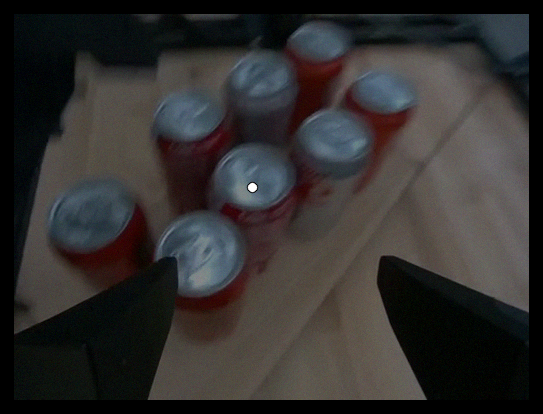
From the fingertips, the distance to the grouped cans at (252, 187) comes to 13.7 cm.
